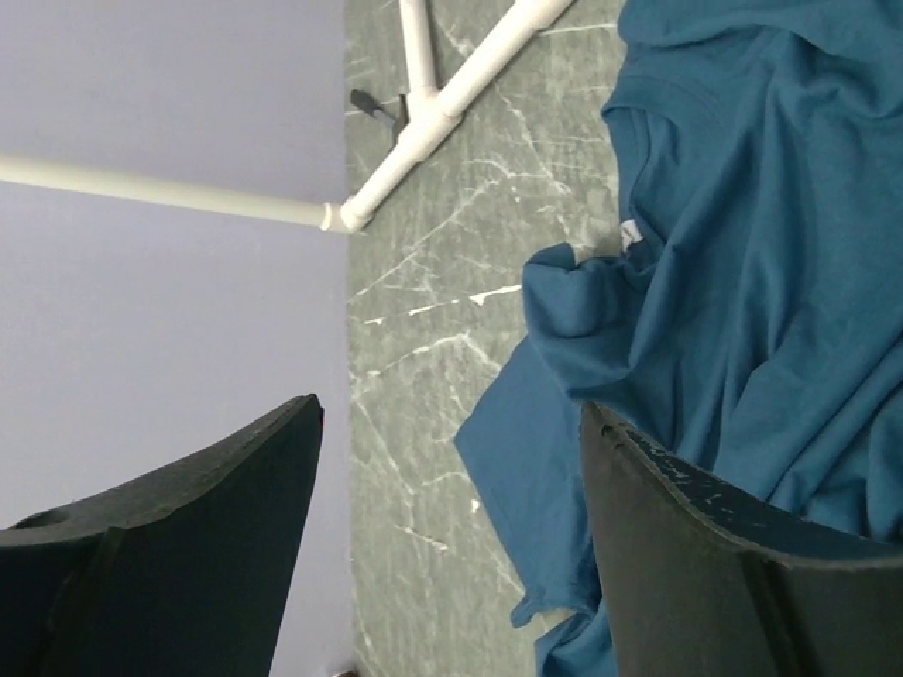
Along the gripper's pointing direction, the cloth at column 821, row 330 lies ahead of the fingertips by 103 millimeters.
Relative to the gripper, the cloth is on the right.
